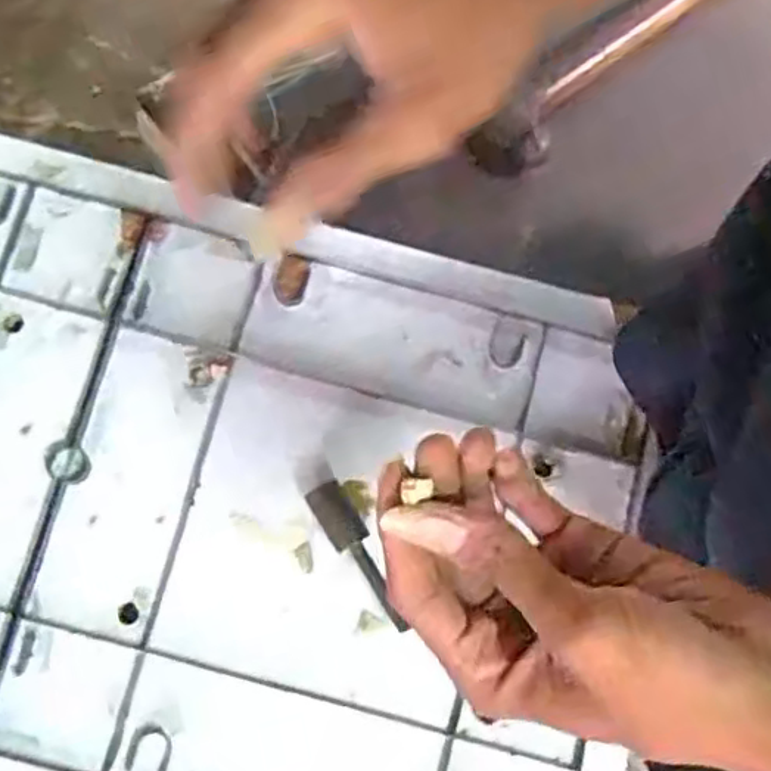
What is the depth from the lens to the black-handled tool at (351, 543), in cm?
42.4
